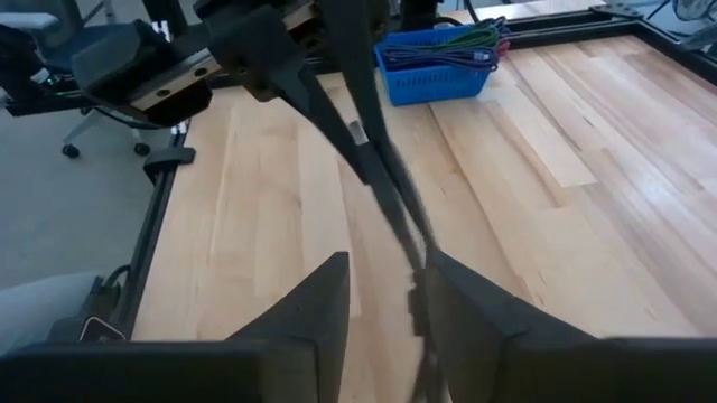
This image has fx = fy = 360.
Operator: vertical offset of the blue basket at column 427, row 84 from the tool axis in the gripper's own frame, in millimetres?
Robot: up: 36 mm
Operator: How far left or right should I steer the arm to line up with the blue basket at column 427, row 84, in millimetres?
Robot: right: 83 mm
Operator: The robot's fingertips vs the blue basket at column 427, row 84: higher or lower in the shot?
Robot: lower
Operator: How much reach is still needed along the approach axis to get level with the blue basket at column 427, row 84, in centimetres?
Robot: about 40.7 cm
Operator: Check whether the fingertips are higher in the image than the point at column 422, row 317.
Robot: yes
